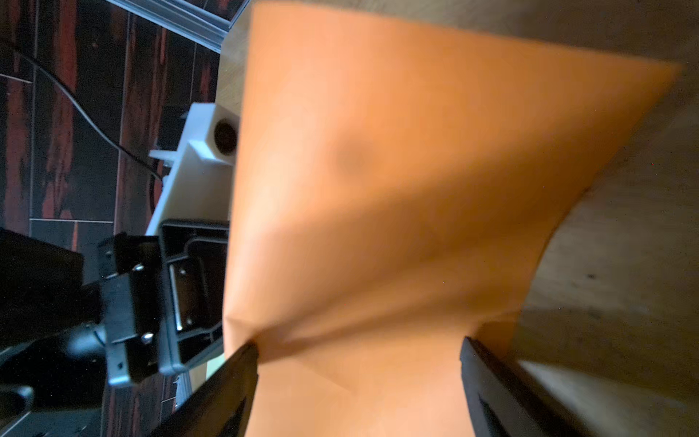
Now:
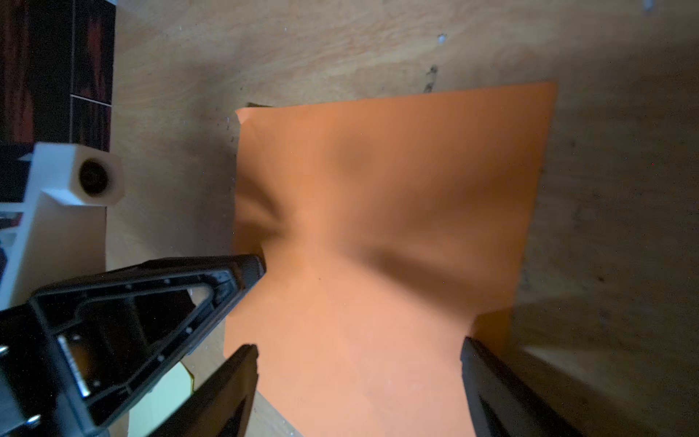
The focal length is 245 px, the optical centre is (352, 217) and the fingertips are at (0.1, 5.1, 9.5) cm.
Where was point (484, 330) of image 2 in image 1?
[485, 335]
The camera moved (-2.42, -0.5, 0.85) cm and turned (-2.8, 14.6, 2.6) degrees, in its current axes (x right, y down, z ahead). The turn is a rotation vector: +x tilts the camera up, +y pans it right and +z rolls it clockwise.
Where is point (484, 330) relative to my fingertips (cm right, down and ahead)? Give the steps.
Same point in image 1: (485, 335)
Lens distortion: small
With the camera's turn undone = (485, 335) rotated by (2.8, -14.6, -2.6) degrees = (415, 306)
Shift in x = 415 - 484 = -69 px
Pixels from centre = 415 - 352 = 63 px
Depth = (focal length * move right - pixels from centre * move ahead) / shift = (245 * (-2.42) - 63 * 0.85) / (-69) = (-592.9 - 53.55) / (-69) = -646.45 / (-69) = 9.4 cm
Right of the camera: about 5.0 cm
Down from the camera: about 4.0 cm
From the fingertips = (right, down, depth) - fingertips = (5.0, 4.0, 9.4) - (0.1, 5.1, 9.5) = (4.9, -1.1, -0.1) cm
Between the fingers? maybe
